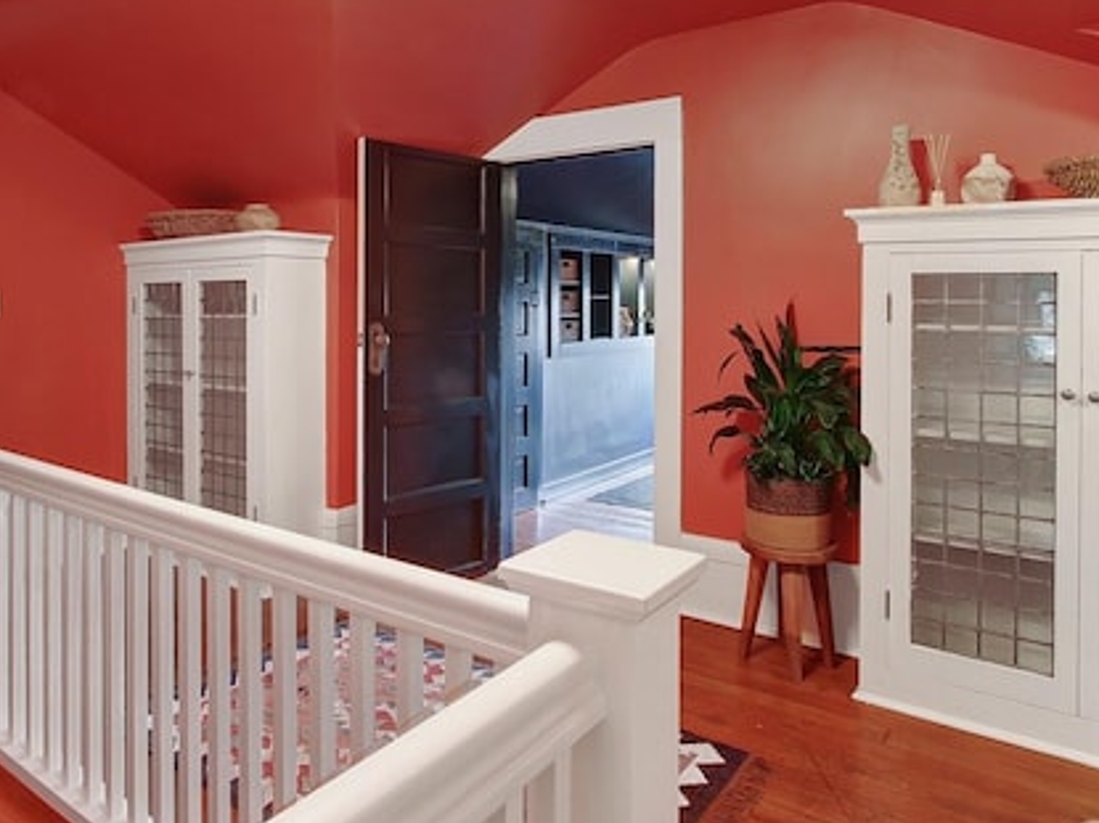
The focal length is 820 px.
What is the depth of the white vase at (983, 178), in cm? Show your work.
Edge pixels: (961, 179), (1013, 179)
Physical size ≈ 15.2 cm
Size in pixels = 1013 - 961 = 52 px
Depth = focal length · physical size / size in pixels = 820 · 15.2 / 52 = 239.7 cm
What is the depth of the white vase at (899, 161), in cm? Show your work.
Edge pixels: (899, 124), (899, 207)
Physical size ≈ 25.5 cm
Size in pixels = 207 - 124 = 83 px
Depth = focal length · physical size / size in pixels = 820 · 25.5 / 83 = 251.9 cm
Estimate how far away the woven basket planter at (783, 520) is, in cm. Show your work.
Edge pixels: (743, 515), (834, 515)
Physical size ≈ 28.6 cm
Size in pixels = 834 - 743 = 91 px
Depth = focal length · physical size / size in pixels = 820 · 28.6 / 91 = 257.7 cm
